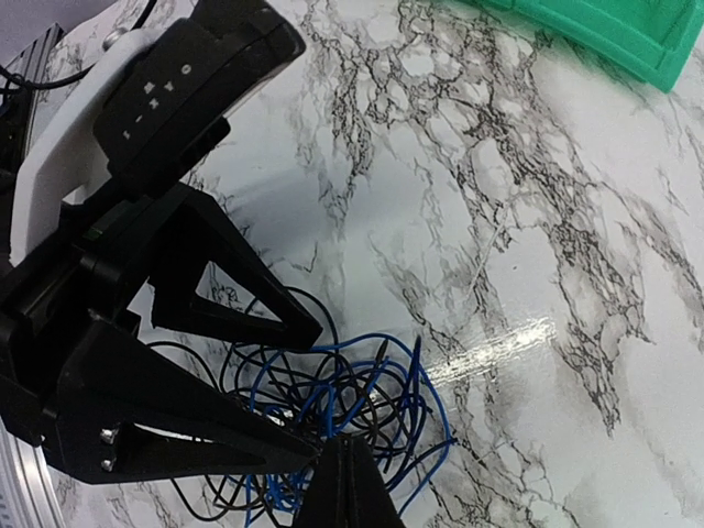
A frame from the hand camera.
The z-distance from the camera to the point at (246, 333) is 16.4 centimeters.
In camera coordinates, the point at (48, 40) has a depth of 35.1 centimeters.
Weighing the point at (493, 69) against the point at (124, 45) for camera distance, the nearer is the point at (124, 45).
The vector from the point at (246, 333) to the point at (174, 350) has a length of 7.5 centimeters.
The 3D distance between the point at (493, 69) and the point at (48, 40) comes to 55.3 centimeters.
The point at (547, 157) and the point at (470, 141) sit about 4.8 centimeters from each other.
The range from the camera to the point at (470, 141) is 20.8 centimeters.
